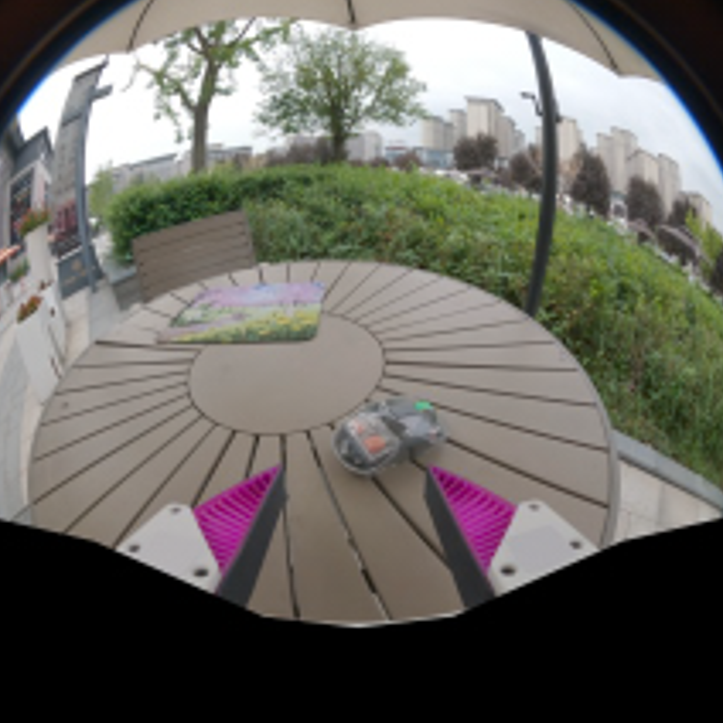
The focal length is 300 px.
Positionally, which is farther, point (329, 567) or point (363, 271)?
point (363, 271)

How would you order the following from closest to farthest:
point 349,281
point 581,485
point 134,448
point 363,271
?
point 581,485, point 134,448, point 349,281, point 363,271

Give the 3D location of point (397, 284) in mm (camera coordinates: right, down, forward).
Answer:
(71, -152, 577)

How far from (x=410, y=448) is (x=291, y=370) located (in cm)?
17.5

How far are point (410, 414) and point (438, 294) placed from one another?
34.1 centimetres

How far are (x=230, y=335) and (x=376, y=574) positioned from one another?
364mm

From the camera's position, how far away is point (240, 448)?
0.820ft

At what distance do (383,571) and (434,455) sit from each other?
0.114 meters

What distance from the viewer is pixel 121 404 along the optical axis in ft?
0.913

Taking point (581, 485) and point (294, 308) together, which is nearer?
point (581, 485)

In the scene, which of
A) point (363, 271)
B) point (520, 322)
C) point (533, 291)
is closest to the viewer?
point (520, 322)

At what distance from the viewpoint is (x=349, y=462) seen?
0.770 feet

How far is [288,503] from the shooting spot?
0.208 m

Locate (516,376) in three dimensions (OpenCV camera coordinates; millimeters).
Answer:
(194, 20, 339)

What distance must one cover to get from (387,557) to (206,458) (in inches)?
6.96

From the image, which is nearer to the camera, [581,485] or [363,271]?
[581,485]

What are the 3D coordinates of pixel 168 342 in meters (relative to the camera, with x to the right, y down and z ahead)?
(-0.298, -0.028, 0.393)

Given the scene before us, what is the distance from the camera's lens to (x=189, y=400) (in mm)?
296

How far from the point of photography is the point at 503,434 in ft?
0.867

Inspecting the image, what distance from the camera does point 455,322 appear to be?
45.2 centimetres

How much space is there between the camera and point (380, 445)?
9.40 inches

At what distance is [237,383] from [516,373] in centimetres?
34.2

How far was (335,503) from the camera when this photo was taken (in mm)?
214
